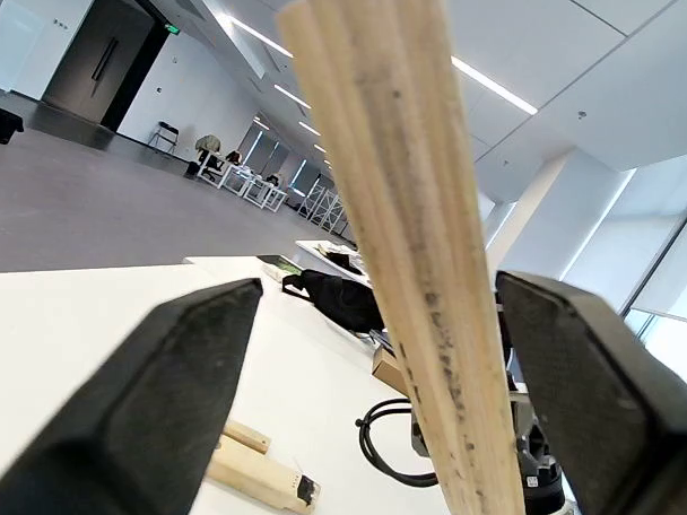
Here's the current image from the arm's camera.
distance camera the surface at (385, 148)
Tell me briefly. Roughly 8.0 centimeters from the viewpoint.
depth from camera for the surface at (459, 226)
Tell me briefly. About 8.4 centimeters from the camera.
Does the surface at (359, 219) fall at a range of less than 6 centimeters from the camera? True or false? false
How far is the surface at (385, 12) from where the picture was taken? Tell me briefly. Roughly 6.9 centimeters.
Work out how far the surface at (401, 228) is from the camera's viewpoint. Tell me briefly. Depth: 8.5 centimeters.
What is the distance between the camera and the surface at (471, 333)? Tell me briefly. It's about 9.2 centimeters away.
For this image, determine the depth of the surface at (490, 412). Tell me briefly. The depth is 10.2 centimeters.
